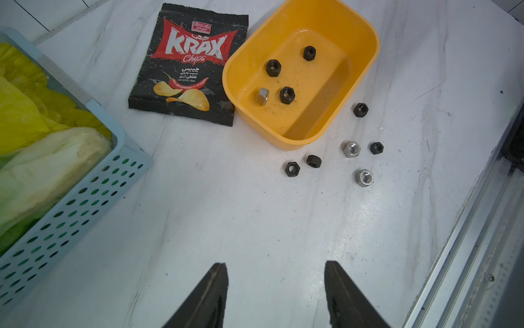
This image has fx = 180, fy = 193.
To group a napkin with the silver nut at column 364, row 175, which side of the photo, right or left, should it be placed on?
Right
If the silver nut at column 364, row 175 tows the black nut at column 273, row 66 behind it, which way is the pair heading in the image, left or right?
Right
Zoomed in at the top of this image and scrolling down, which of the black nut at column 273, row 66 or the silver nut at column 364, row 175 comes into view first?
The black nut
